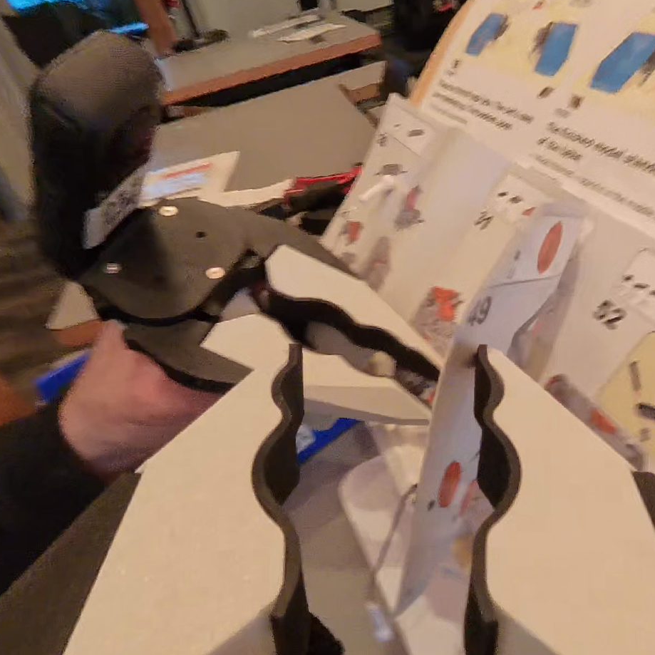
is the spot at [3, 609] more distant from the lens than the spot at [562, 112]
No.

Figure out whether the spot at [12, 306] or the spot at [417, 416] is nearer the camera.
The spot at [417, 416].

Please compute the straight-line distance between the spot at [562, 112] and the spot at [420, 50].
434.3 centimeters.

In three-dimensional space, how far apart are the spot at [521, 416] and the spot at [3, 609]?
8.3 centimeters.

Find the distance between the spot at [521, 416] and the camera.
10.1 centimeters.

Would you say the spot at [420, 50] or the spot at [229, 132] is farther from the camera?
The spot at [420, 50].

